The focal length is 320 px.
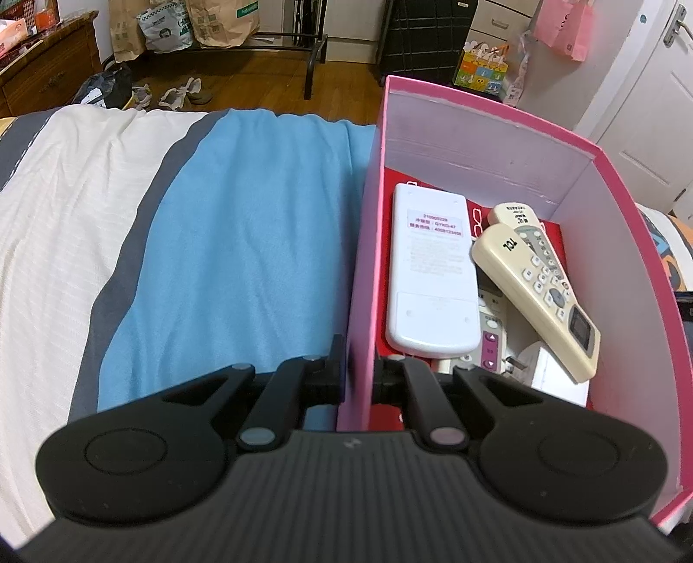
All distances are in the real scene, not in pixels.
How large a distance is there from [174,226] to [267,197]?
0.276 feet

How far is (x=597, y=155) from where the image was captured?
0.706ft

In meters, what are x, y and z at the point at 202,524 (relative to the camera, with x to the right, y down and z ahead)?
(-0.023, 0.040, 0.034)

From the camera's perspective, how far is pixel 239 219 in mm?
251

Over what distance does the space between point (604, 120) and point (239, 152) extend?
4.516 ft

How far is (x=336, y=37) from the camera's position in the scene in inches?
48.55

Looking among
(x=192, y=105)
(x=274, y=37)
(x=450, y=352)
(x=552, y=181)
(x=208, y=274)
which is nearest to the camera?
(x=450, y=352)

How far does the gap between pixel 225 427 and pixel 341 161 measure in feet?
0.90

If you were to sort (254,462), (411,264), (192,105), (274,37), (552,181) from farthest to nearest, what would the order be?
1. (274,37)
2. (192,105)
3. (552,181)
4. (411,264)
5. (254,462)

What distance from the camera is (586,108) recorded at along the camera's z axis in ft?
2.95

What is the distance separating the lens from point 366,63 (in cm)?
136.3

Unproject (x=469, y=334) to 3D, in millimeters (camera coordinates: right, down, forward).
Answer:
(70, 40, 175)

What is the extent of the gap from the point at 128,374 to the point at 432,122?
0.948 ft

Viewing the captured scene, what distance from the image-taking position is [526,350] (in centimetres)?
18.9

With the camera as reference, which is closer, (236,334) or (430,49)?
(236,334)

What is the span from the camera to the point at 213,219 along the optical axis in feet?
0.81

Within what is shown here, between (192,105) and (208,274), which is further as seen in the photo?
(192,105)

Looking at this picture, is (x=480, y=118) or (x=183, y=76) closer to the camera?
(x=480, y=118)

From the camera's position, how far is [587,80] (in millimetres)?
855

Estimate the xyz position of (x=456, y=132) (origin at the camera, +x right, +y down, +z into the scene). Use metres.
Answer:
(0.086, -0.106, 0.232)

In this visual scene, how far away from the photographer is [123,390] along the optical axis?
16.5cm

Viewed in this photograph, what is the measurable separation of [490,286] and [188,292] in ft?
0.71

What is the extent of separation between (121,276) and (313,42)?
142.3 centimetres
